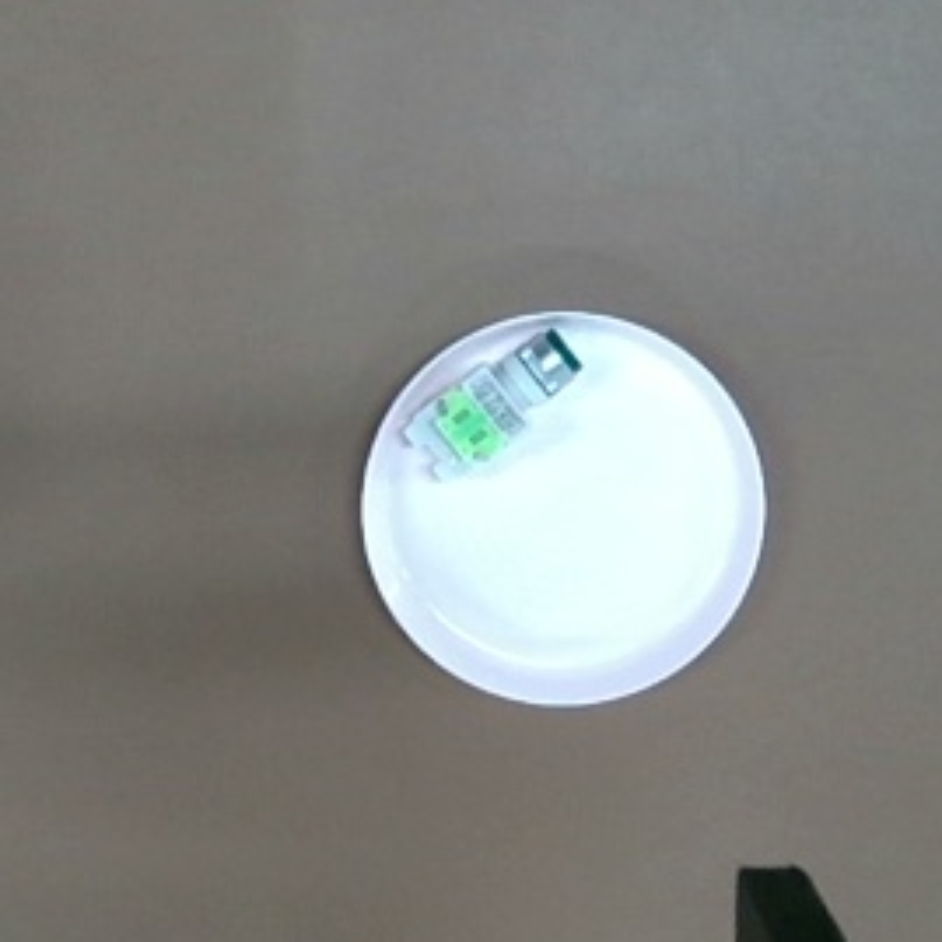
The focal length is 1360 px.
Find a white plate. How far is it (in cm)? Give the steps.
Pixel: (572, 572)
Edges: (387, 420), (741, 597)
Size in pixels = √((741 − 387)² + (597 − 420)²) = 396 px
True size ≈ 18.4 cm
Distance from the camera = focal length × true size ÷ size in pixels = 1360 × 18.4 ÷ 396 = 63.2 cm
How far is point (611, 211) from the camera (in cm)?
62.0
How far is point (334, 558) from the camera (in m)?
0.648
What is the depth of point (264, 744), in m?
0.662
